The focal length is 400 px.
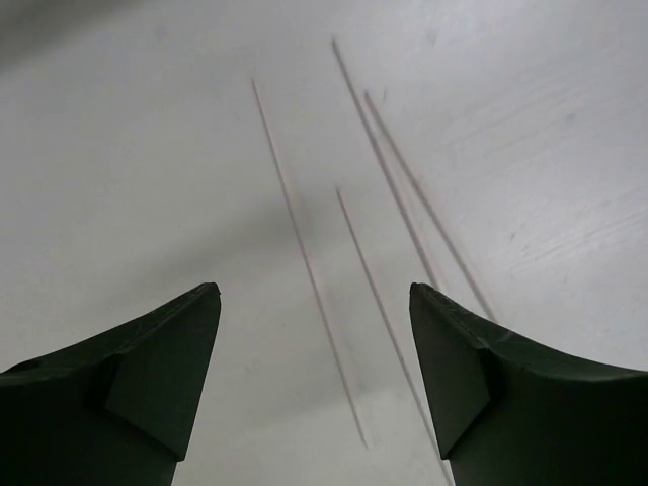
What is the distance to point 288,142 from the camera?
0.207 metres

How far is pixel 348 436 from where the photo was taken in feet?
0.844

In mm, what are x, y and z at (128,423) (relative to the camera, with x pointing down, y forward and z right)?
(37, 83, -42)

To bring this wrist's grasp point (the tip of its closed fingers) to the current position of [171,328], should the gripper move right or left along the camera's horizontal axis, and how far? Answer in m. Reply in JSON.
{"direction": "left", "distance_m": 0.036}

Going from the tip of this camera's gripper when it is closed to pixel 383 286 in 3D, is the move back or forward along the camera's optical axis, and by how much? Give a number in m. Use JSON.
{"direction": "forward", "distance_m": 0.077}

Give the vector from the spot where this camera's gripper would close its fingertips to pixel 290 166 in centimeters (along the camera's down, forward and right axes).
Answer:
(-6.0, 6.1, -1.4)

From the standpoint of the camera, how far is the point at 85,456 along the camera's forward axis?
0.229 feet

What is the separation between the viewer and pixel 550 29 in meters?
0.184

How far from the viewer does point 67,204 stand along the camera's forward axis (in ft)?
0.741

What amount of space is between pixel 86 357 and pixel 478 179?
0.188 metres

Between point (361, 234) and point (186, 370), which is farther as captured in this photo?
point (361, 234)

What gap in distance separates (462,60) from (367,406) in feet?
0.669

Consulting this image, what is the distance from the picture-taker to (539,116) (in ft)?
0.638

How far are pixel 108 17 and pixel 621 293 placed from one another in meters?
0.307

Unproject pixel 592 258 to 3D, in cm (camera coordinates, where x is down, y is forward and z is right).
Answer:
(0.5, 21.3, 14.4)

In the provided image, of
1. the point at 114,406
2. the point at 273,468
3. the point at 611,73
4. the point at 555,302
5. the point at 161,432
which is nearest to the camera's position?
the point at 114,406

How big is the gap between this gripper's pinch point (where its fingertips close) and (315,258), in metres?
0.076

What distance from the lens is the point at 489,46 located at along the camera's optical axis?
18.7cm

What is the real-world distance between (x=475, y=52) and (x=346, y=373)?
0.621 ft

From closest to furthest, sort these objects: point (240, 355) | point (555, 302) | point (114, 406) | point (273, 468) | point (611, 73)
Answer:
point (114, 406) < point (611, 73) < point (555, 302) < point (240, 355) < point (273, 468)

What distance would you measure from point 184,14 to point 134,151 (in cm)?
7.4

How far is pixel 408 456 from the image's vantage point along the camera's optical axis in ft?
0.848

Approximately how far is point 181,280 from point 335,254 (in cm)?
9.3

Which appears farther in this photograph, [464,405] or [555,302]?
[555,302]

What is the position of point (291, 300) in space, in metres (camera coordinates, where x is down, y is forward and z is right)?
(0.030, 0.233, -0.021)

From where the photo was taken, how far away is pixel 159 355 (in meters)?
0.099

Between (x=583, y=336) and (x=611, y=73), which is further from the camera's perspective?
(x=583, y=336)
